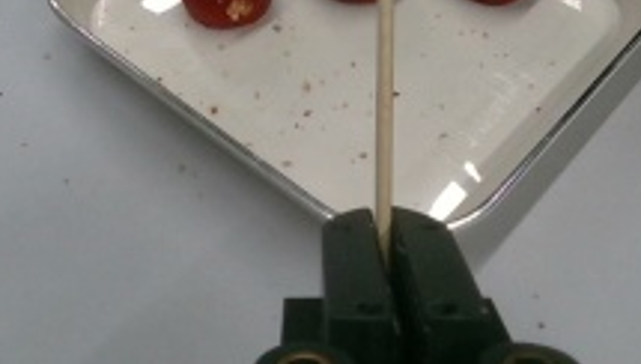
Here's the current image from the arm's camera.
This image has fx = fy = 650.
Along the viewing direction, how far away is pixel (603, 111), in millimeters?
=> 193 millimeters
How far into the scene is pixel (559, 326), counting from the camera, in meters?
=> 0.151 meters
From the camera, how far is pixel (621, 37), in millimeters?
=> 207 millimeters
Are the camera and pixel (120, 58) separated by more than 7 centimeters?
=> Yes
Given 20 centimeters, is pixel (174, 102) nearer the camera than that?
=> Yes
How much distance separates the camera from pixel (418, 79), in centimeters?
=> 19.4 centimeters
